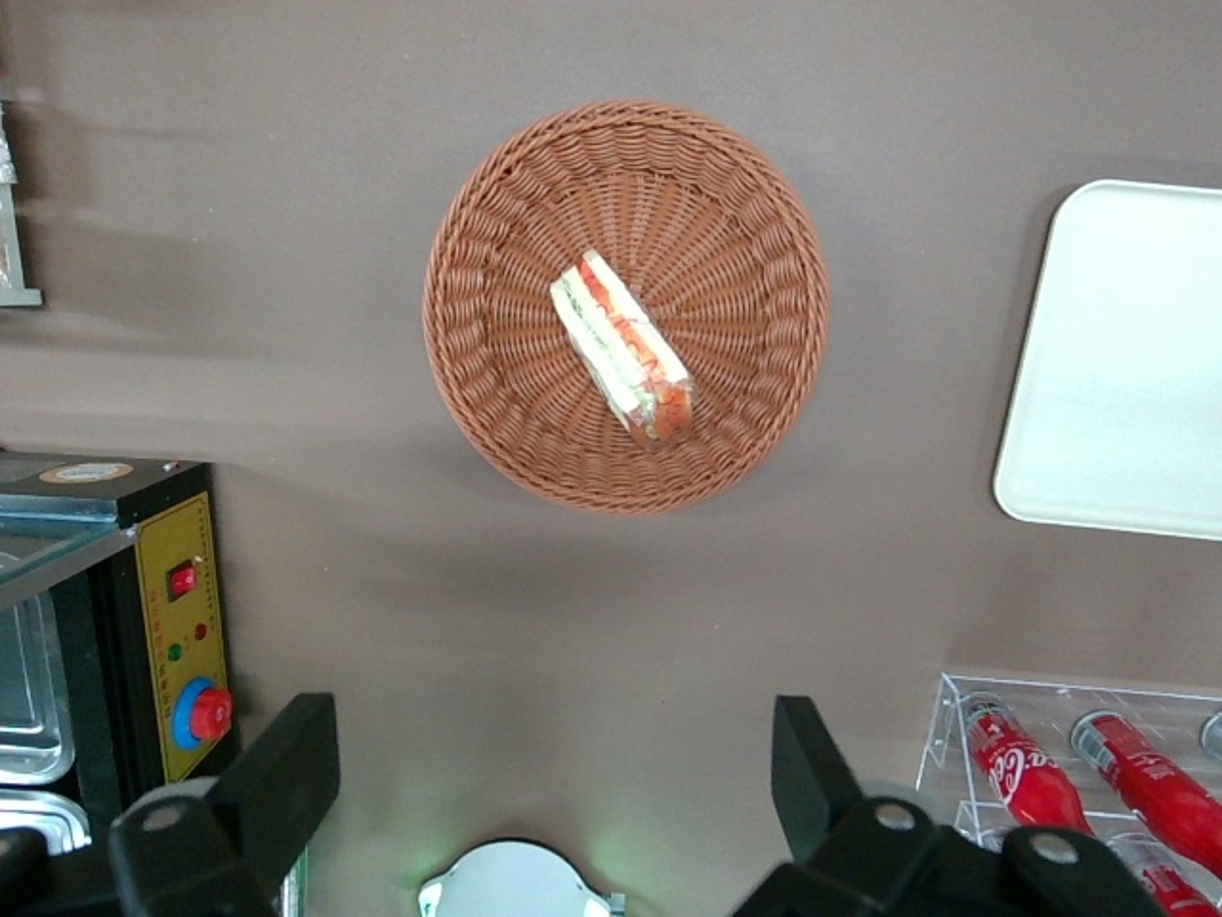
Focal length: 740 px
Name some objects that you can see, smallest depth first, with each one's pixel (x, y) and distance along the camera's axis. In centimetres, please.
wrapped sandwich: [640, 377]; 47.1 cm
red soda bottle: [1169, 803]; 54.8 cm
red soda bottle: [1026, 780]; 55.3 cm
round wicker basket: [722, 253]; 56.1 cm
white tray: [1116, 415]; 58.9 cm
clear plastic bin: [959, 795]; 68.1 cm

